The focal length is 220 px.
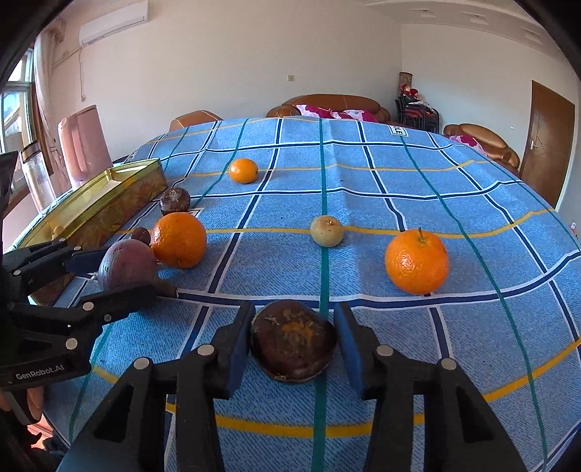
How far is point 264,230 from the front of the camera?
0.661ft

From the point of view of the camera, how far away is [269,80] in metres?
2.140

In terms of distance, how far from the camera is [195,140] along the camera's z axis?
403 millimetres

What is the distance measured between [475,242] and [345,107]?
305.2 centimetres

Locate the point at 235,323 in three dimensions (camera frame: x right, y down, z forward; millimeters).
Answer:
(-26, 33, 94)

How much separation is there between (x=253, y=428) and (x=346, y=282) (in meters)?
0.107

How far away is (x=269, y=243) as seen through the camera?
0.186m

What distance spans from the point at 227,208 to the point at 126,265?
143mm

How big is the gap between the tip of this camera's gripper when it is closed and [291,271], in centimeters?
3.9

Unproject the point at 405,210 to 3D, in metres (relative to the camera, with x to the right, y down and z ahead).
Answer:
(0.124, -0.044, 0.221)

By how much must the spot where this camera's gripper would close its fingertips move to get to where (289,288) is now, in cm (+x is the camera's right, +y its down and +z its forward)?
(-0.4, -1.1, 1.8)

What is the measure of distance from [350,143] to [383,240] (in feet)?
0.803

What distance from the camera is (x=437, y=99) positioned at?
2602mm

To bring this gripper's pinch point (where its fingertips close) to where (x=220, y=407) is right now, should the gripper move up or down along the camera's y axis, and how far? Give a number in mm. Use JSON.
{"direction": "down", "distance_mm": 43}

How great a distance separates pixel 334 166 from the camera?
0.994 ft

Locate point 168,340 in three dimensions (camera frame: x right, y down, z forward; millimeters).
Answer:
(-79, 57, 117)

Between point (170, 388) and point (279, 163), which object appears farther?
point (279, 163)

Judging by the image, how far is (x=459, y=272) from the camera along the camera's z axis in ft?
0.484

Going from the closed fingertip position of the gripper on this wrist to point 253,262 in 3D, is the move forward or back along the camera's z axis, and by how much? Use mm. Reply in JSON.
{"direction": "forward", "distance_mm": 40}

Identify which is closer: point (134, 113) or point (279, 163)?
point (279, 163)

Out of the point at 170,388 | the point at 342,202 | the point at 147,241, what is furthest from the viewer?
the point at 342,202

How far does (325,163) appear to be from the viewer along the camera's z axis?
31.9cm

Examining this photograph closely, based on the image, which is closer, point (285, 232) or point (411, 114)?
point (285, 232)

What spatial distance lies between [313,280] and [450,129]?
3871 mm

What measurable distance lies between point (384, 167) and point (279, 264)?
244 mm

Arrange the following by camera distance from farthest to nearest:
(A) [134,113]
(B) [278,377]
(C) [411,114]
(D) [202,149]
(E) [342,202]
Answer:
(C) [411,114]
(A) [134,113]
(D) [202,149]
(E) [342,202]
(B) [278,377]

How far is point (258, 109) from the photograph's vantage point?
2.310 metres
